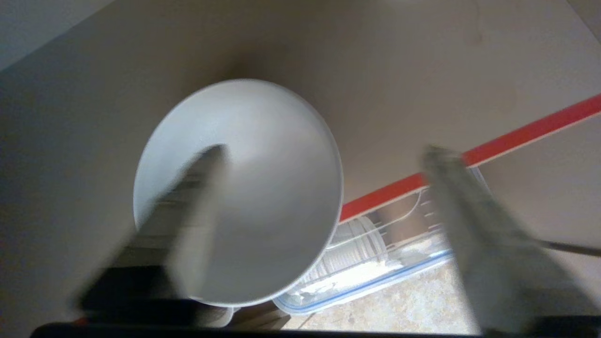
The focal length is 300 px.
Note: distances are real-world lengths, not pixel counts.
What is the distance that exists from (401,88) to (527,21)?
0.292 feet

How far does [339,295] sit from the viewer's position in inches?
15.03

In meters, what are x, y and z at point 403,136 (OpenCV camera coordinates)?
(0.070, -0.024, 0.207)

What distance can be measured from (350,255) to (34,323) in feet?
1.07

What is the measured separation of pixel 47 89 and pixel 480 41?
39.4 centimetres

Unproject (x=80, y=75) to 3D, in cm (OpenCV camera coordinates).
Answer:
(-22.0, -9.4, 29.5)

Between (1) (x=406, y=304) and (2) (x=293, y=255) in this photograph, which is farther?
(1) (x=406, y=304)

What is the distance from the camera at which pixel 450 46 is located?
20.8cm

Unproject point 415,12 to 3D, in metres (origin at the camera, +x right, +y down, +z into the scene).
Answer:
(0.083, -0.115, 0.218)

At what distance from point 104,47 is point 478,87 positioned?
33.3 centimetres

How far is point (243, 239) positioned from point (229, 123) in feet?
0.25

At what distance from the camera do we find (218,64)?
25.7 centimetres

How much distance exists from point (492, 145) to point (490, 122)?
0.054ft

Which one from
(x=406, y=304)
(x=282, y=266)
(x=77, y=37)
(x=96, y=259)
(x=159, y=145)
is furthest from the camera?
(x=406, y=304)

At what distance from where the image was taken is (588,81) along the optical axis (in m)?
0.18

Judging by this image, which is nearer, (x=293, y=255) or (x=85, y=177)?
(x=293, y=255)

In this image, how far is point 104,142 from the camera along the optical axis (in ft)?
0.90

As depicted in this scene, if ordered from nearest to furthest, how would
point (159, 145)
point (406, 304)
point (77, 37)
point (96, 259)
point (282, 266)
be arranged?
point (282, 266), point (159, 145), point (96, 259), point (77, 37), point (406, 304)

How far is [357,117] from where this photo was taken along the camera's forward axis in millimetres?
219

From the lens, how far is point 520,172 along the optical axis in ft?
1.02

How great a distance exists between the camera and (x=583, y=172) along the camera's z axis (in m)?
0.22

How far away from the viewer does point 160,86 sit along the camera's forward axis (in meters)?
0.27
